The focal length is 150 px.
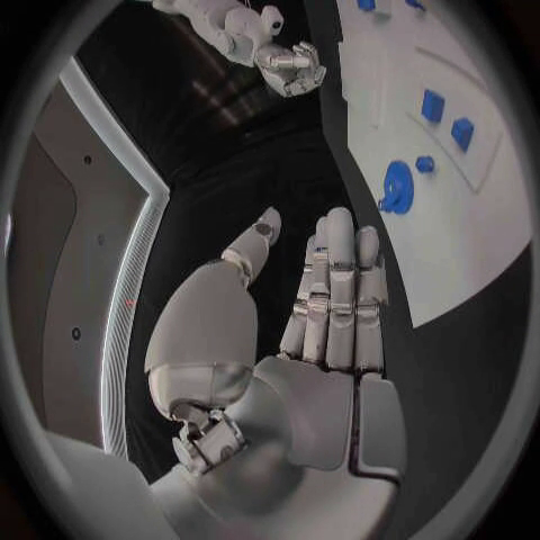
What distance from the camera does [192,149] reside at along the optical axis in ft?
3.553

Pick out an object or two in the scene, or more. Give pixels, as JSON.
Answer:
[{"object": "board", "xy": [473, 235]}]

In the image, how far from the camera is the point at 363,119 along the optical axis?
0.643 ft

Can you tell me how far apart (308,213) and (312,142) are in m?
0.504

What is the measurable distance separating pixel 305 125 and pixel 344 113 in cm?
89.0

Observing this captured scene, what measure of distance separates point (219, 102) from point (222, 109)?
49 mm

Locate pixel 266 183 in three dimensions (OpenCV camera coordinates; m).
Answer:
(-0.041, -0.437, 0.914)

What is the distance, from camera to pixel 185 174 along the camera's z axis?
1.266 m

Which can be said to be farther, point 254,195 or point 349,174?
point 254,195

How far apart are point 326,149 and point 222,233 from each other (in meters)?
0.808

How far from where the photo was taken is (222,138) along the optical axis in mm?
1062

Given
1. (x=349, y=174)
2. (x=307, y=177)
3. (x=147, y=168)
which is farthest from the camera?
(x=147, y=168)

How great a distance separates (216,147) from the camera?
111.7 cm

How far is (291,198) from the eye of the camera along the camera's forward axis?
2.697 ft

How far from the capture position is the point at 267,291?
717 millimetres

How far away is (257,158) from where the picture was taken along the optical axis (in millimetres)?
1023

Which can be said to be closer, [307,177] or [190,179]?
[307,177]

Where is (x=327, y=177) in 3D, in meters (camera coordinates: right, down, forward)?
(0.320, -0.429, 0.789)
